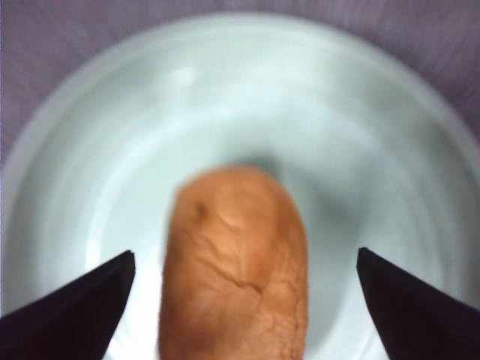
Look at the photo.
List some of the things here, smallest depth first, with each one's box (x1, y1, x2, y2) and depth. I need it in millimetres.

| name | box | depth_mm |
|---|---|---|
| brown bread roll | [159, 166, 308, 360] | 98 |
| pale green plate | [2, 15, 480, 360] | 138 |

